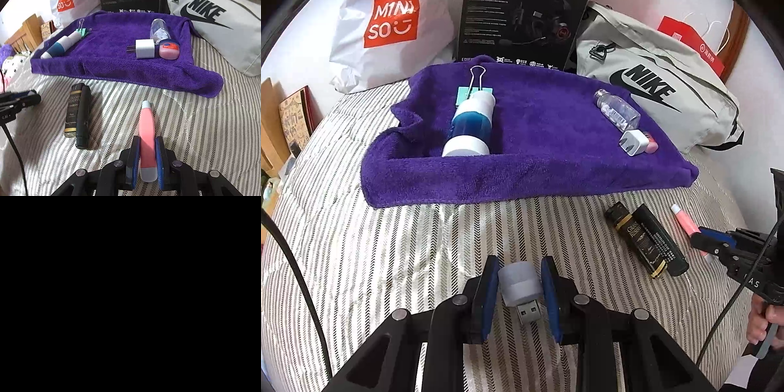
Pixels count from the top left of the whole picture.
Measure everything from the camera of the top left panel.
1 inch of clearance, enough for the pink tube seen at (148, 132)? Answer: yes
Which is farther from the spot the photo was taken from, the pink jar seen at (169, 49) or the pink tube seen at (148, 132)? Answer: the pink jar
